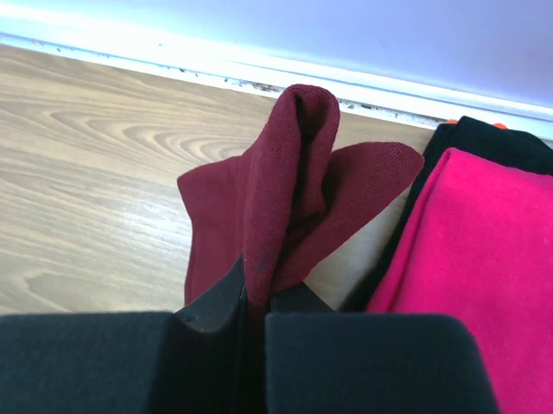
Between the maroon t-shirt near (285, 191) and the black t-shirt near (484, 138), what's closest to the camera?
maroon t-shirt
Point (534, 358) or point (223, 119), farther from camera?
point (223, 119)
Say the depth of point (250, 276). Measure in cm. Number only.
9.3
